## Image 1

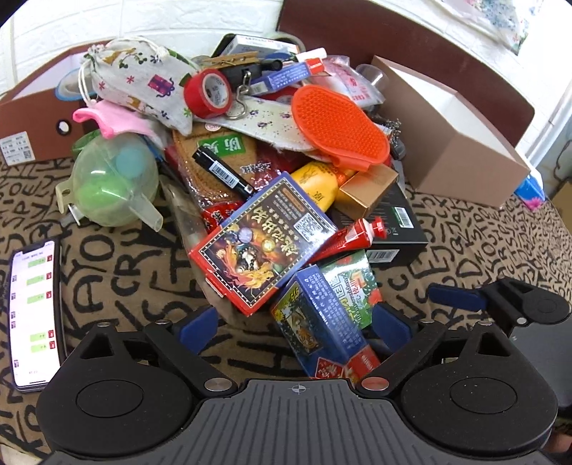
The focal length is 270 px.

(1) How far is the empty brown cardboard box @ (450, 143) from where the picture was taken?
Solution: Roughly 11.6 inches.
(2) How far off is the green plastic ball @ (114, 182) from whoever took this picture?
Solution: I'd say 7.0 inches.
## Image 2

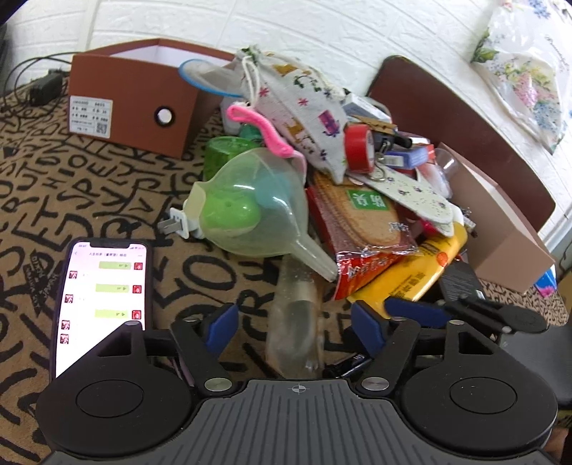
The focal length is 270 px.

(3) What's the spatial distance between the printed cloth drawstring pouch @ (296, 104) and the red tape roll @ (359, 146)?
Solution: Straight line: 2.6 inches.
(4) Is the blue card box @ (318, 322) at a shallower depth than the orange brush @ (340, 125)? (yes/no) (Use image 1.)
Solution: yes
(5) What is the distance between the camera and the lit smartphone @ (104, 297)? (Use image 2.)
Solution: Around 5.5 inches.
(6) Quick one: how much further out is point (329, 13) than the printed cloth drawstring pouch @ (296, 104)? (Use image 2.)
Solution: I'd say 6.8 inches.
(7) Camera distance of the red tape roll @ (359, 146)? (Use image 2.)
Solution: Looks like 8.7 inches.
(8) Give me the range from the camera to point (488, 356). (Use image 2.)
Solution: It's 2.4 inches away.
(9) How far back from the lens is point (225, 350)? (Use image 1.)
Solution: I'd estimate 7.1 inches.
